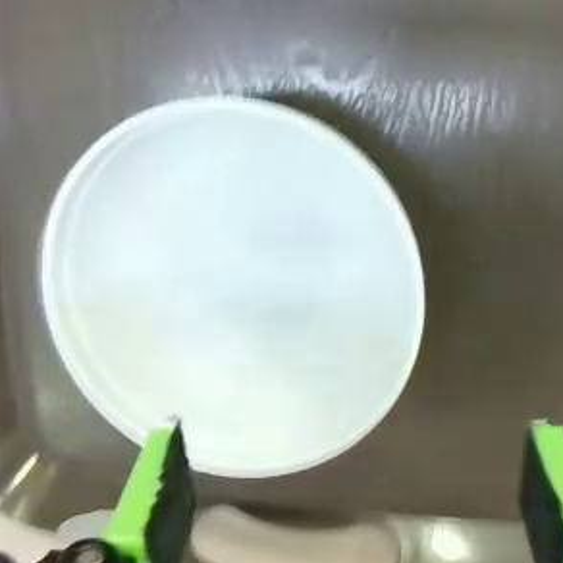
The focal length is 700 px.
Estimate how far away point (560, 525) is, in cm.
10.5
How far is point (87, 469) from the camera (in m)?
0.283
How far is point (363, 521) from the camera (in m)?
0.271
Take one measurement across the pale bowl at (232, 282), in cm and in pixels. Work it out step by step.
True size ≈ 11.4 cm
Edge pixels: (52, 202), (412, 365)
Size in pixels = √((412 − 52)² + (365 − 202)²) = 395 px
